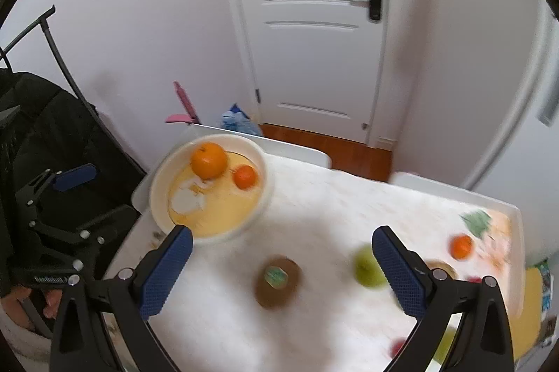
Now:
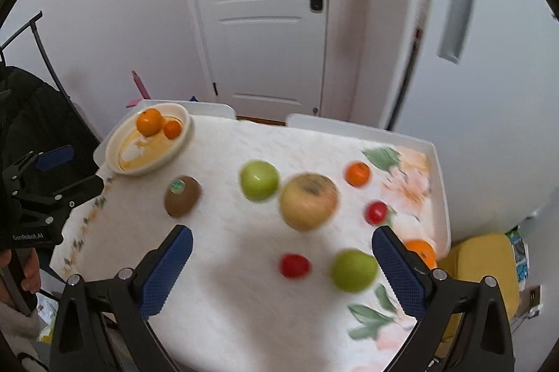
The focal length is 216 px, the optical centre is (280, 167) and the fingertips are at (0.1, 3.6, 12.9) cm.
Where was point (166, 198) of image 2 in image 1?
[257, 286]
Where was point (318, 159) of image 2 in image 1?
[424, 228]
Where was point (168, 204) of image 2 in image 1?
[260, 294]
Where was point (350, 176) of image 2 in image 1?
[456, 250]
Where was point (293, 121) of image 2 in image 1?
[400, 180]
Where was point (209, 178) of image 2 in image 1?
[308, 255]
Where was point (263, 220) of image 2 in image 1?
[376, 307]
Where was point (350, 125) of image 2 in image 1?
[452, 188]
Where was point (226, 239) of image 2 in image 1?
[337, 329]
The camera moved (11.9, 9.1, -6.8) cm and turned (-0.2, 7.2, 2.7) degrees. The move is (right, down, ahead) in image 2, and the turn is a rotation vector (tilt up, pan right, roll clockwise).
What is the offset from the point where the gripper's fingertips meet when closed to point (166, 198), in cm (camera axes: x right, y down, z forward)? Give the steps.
Same point in image 1: (257, 286)
Lens distortion: too large to triangulate
Estimated depth ≈ 27.0 cm
Right of the camera ≈ -16.0 cm
Down from the camera ≈ 4.4 cm
From the fingertips = (right, down, depth) − fingertips = (-16.0, 4.4, 27.0) − (0.1, 3.6, 12.9) = (-16.1, 0.8, 14.1) cm
Would closing now pinch that exact spot? no
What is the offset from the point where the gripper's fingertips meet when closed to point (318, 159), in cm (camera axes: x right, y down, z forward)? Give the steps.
Same point in image 1: (424, 228)
Lens distortion: too large to triangulate
Estimated depth ≈ 34.3 cm
Right of the camera = (x − centre x) × depth ÷ focal length = (318 − 280) × 34.3 ÷ 216 = 6.0 cm
Down from the camera = (y − centre y) × depth ÷ focal length = (159 − 167) × 34.3 ÷ 216 = -1.3 cm
From the fingertips = (right, down, depth) − fingertips = (6.0, -1.3, 34.3) − (0.1, 3.6, 12.9) = (5.9, -4.9, 21.4) cm
Would closing now pinch that exact spot? no
